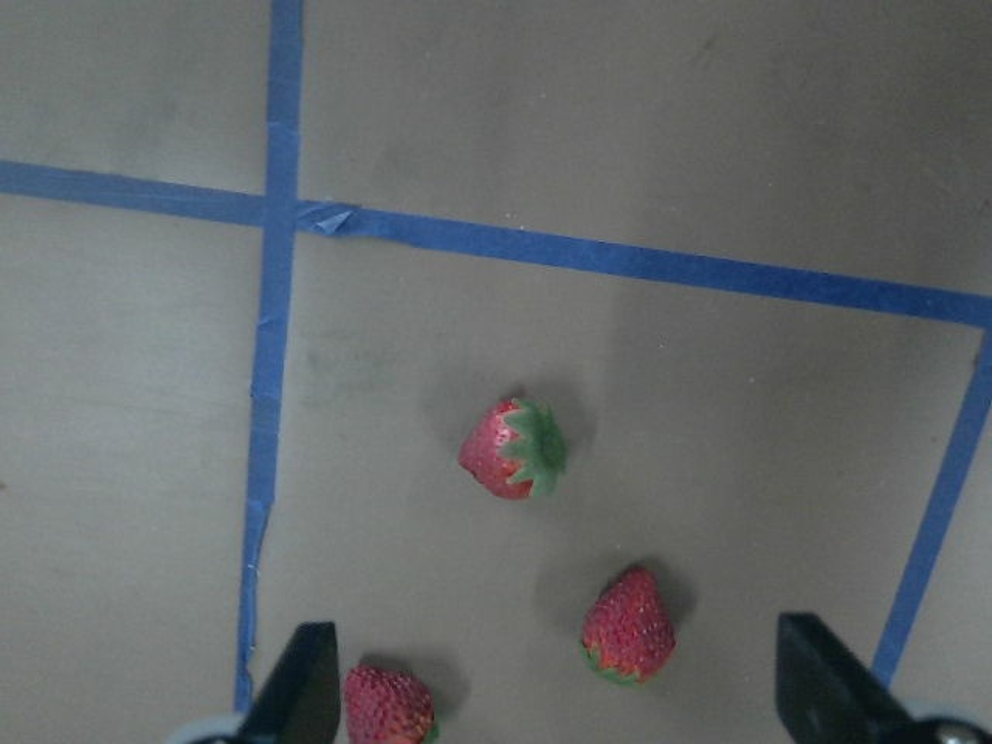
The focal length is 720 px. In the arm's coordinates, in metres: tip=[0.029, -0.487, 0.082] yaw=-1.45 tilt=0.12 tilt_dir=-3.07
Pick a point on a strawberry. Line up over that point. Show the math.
Strawberry: pixel (515, 453)
Where the gripper would land: (536, 479)
Offset right in the picture ≈ -0.008 m
Offset up in the picture ≈ 0.021 m
Picture right, in the arm's axes = (cos(yaw), sin(yaw)) = (cos(-1.45), sin(-1.45)) = (0.121, -0.993)
Picture up, in the arm's axes = (-sin(yaw), cos(yaw)) = (0.993, 0.121)
Move = offset right × picture right + offset up × picture up = -0.008 × (0.121, -0.993) + 0.021 × (0.993, 0.121) = (0.020, 0.010) m
Goal = tip + move = (0.029, -0.487) + (0.020, 0.010) = (0.049, -0.477) m
Distance to move = √(0.020² + 0.010²) = 0.022 m
Lined up before the move (within 0.02 m)? 0.022 ≥ 0.02, so no
